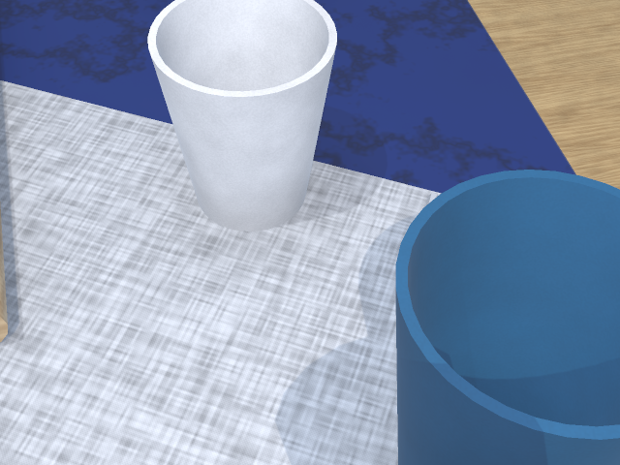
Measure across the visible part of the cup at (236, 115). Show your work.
Physical size ≈ 5.7 cm
Edges: (170, 115), (321, 115)
Size in the image = 321 - 170 = 151 px
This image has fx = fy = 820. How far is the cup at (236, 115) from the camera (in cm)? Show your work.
Distance = focal length · physical size / size in the image = 820 · 5.7 / 151 = 31.0 cm
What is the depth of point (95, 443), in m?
0.29
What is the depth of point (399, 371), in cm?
21.7
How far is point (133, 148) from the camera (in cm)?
38.8
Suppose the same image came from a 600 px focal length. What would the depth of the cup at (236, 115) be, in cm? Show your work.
Distance = focal length · physical size / size in the image = 600 · 5.7 / 151 = 22.6 cm
